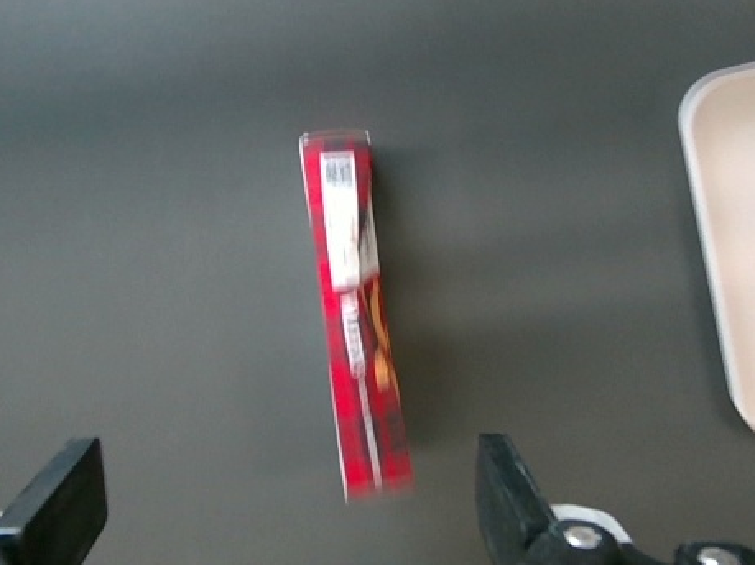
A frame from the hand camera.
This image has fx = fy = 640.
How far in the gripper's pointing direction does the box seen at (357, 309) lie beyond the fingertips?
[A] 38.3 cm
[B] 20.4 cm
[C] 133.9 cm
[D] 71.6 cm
[B]

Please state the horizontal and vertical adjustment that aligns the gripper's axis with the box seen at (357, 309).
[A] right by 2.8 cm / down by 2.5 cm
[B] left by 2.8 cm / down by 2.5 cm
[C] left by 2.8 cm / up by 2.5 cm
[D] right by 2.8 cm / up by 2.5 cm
[A]

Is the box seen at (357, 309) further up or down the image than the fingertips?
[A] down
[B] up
[B]

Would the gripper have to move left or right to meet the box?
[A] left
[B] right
[B]

